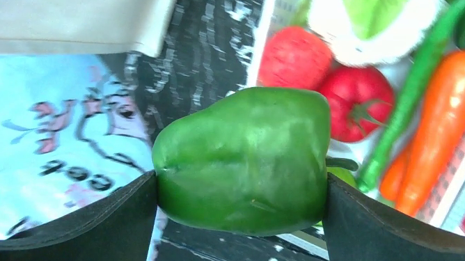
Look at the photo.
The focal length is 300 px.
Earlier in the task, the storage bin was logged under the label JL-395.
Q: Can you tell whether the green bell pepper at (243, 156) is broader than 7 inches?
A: No.
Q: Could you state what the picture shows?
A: The picture shows a gripper holding a green bell pepper near a container of colourful produce.
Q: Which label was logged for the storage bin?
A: JL-395
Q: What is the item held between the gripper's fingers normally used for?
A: It is normally used as food, either eaten raw or cooked in dishes.
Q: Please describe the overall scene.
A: A gripper with dark fingers holds a glossy green bell pepper above a dark, speckled surface. To the right, a light-coloured container holds assorted produce, including red tomato-like items and long green and orange items. To the left lies a light blue item with a printed pattern, with a pale object above it.
